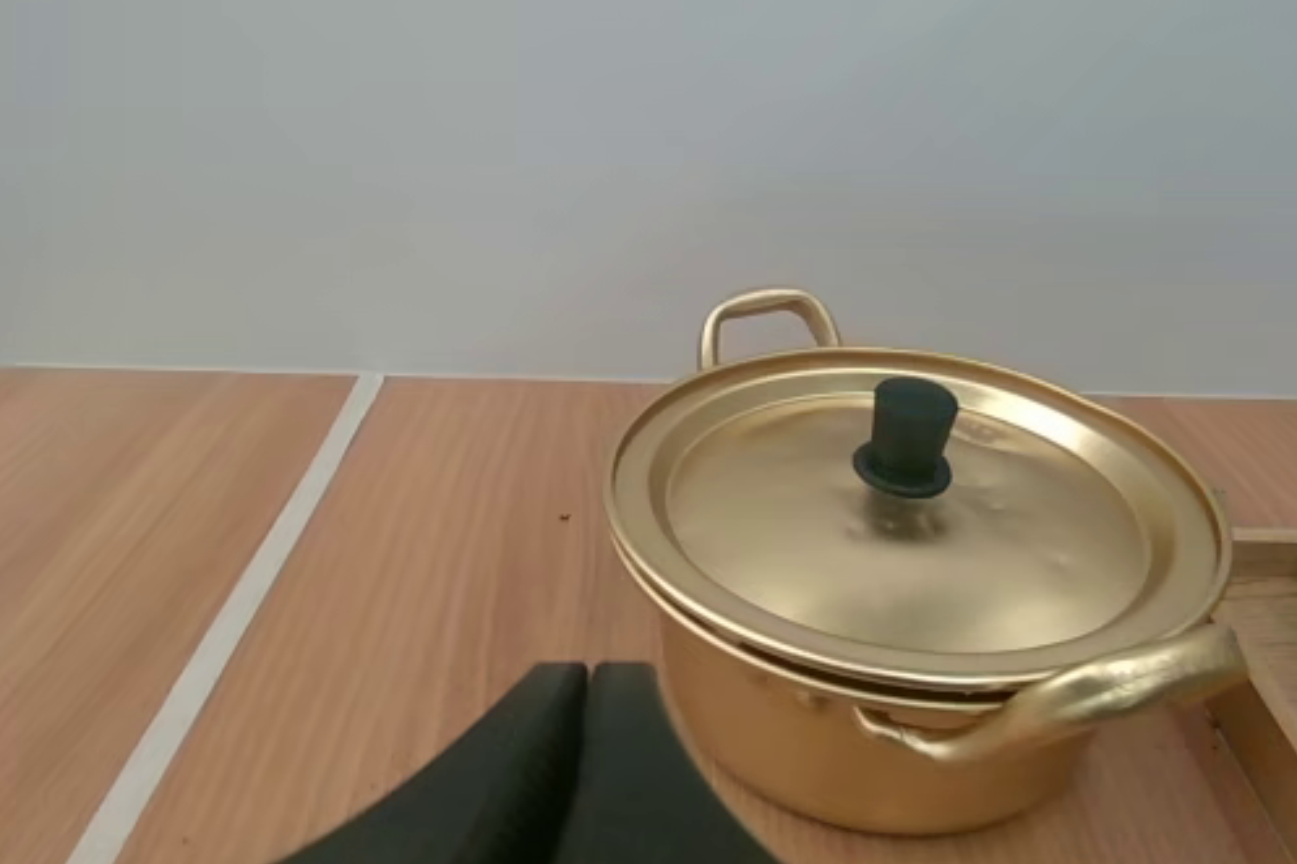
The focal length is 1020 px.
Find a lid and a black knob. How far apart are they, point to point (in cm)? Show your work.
Lid: at (906, 520), depth ≈ 26.8 cm
Black knob: at (901, 463), depth ≈ 27.5 cm
Gap across the image ≈ 1.5 cm
Depth gap = 27.5 − 26.8 = 0.7 cm
Distance = √(gap across the image² + depth gap²) = √(1.5² + 0.7²) = 1.7 cm
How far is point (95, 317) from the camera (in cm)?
47.7
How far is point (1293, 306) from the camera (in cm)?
47.9
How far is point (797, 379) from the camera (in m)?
0.34
